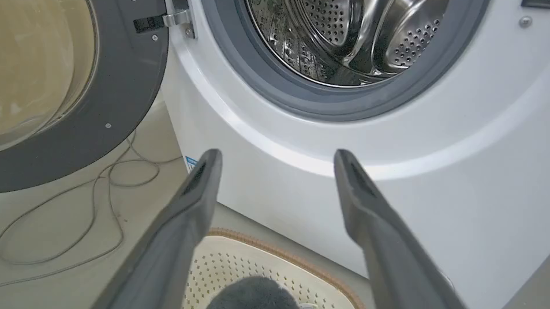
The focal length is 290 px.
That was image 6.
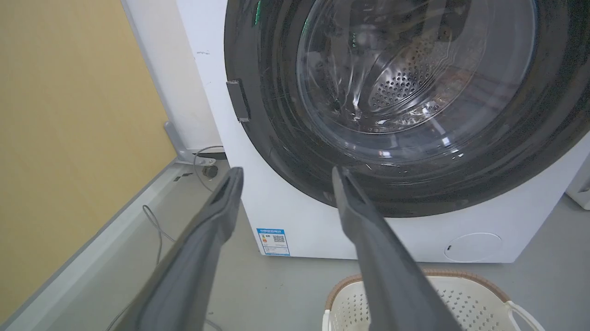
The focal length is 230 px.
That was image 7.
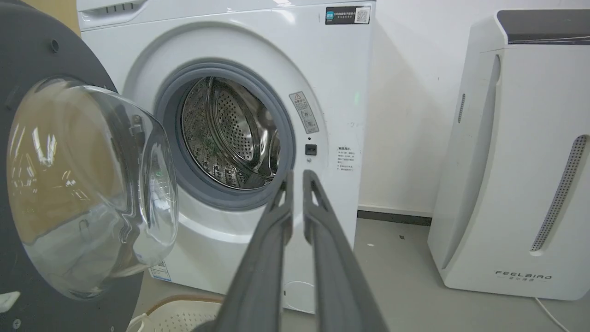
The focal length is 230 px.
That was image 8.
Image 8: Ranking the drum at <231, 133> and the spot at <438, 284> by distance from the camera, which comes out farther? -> the drum at <231, 133>
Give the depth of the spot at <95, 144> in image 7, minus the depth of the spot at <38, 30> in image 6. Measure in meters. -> 0.408 metres
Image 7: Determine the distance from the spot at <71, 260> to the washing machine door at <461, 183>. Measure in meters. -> about 1.018 metres
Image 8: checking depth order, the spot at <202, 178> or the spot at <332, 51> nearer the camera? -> the spot at <332, 51>
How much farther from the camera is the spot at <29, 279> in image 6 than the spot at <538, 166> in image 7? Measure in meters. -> 0.268 metres
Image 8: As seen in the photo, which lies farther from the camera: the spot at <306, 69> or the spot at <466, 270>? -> the spot at <466, 270>
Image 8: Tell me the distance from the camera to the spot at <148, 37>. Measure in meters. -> about 0.434 metres
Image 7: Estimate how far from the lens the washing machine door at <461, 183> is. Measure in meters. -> about 0.350 metres
